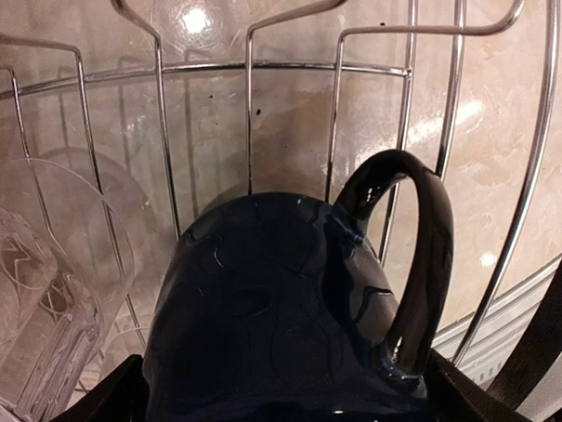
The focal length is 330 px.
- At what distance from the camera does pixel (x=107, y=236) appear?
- Estimated at 0.151m.
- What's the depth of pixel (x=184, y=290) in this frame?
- Roughly 0.088m from the viewpoint.
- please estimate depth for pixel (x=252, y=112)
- Pixel (x=252, y=112) sits about 0.133m away.
